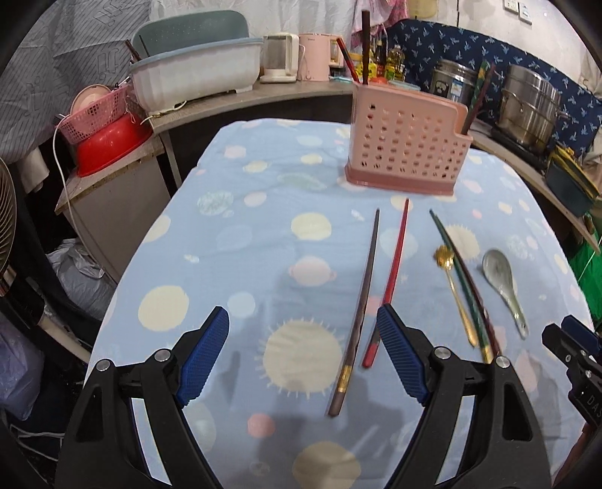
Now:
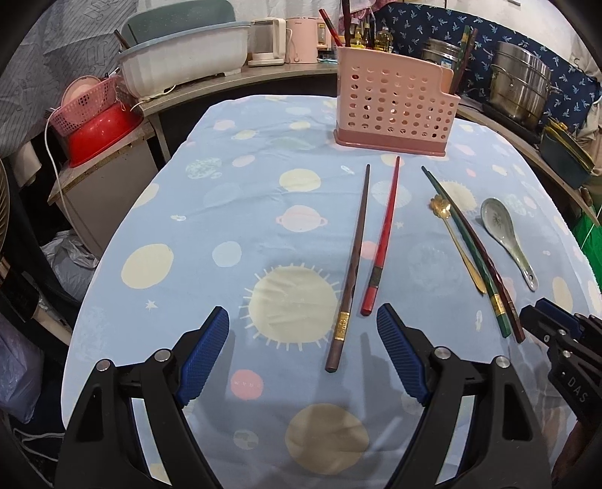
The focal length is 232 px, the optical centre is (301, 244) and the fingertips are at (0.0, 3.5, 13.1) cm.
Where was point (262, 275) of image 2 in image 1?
[274, 328]
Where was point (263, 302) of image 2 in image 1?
[276, 354]
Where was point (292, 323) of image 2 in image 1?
[301, 374]
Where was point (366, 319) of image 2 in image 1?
[366, 372]
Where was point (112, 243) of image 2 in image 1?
[125, 277]
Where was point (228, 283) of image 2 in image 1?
[242, 333]
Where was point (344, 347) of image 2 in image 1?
[345, 395]
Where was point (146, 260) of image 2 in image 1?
[162, 302]
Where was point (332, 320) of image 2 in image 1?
[336, 372]
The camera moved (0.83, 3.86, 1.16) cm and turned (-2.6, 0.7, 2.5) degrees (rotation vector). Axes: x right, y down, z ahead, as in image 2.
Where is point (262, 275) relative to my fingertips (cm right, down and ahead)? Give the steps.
Same point in image 1: (274, 328)
Lens distortion: too large to triangulate
Estimated depth ≈ 17.3 cm
Right of the camera = (x - centre x) · depth / focal length = (262 - 301) · 17.3 / 232 = -2.9 cm
Down from the camera = (y - centre y) · depth / focal length = (275 - 244) · 17.3 / 232 = 2.3 cm
From the fingertips = (right, down, depth) - fingertips = (-2.9, 2.3, 17.3) - (0.0, 3.5, 13.1) = (-2.9, -1.2, 4.2) cm
Is that point where the fingertips would close? no
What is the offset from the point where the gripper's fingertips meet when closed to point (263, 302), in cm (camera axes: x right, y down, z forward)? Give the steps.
Same point in image 1: (276, 354)
Lens distortion: too large to triangulate
Estimated depth ≈ 15.8 cm
Right of the camera ≈ -2.6 cm
Down from the camera ≈ 4.1 cm
From the fingertips = (right, down, depth) - fingertips = (-2.6, 4.1, 15.8) - (0.0, 3.5, 13.1) = (-2.6, 0.6, 2.7) cm
Is that point where the fingertips would close? no
